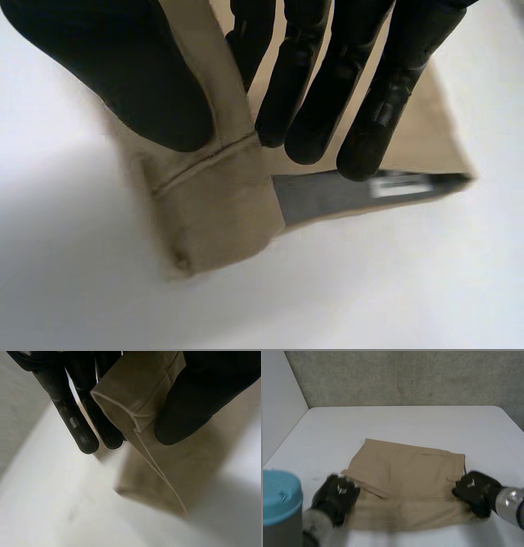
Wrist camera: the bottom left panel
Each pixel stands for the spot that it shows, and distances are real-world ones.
how far between the point at [78, 463] and the point at [94, 492]
A rough figure will do.
0.10 meters.
What is the true 3D distance from the point at [86, 484] to the point at [111, 494]? A rough figure will do.
0.07 meters.
Which is closer to the camera if you compare the point at [45, 484] and the point at [86, 484]?
The point at [86, 484].
So how much further back is the point at [27, 429] than the point at [111, 494], then? A rough figure will do.
0.44 meters.
Figure out whether the point at [94, 492] or the point at [68, 439] is nearer the camera.
The point at [94, 492].
Compute the depth of the point at [78, 463] in camera coordinates. A rough figure will do.
0.36 meters.
